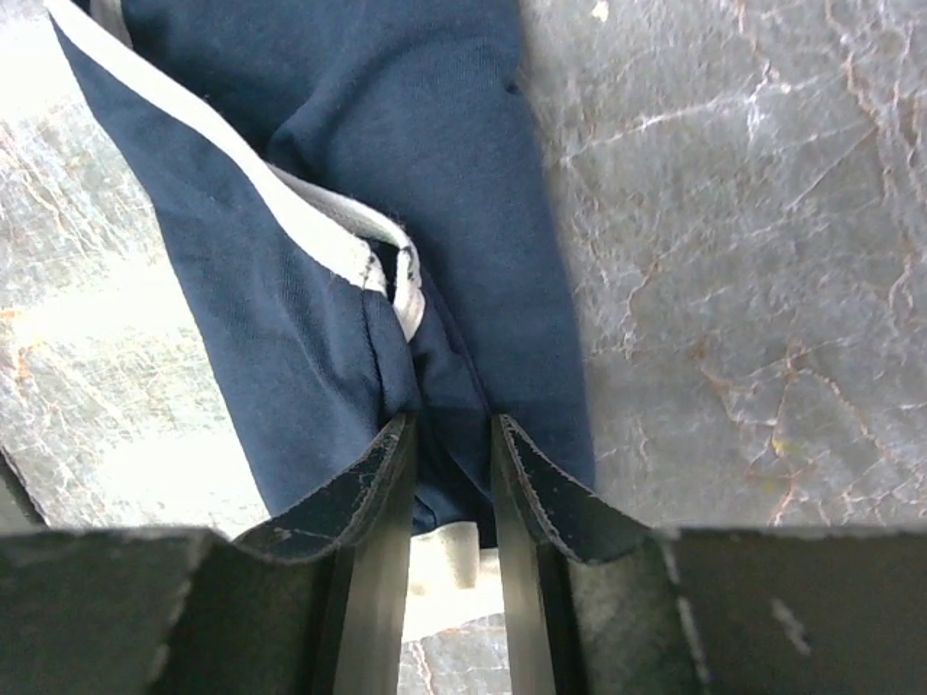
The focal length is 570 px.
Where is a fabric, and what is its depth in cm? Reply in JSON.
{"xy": [268, 123], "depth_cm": 12.2}
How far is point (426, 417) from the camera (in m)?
0.136
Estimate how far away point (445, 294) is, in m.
0.130
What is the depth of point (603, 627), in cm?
4.9
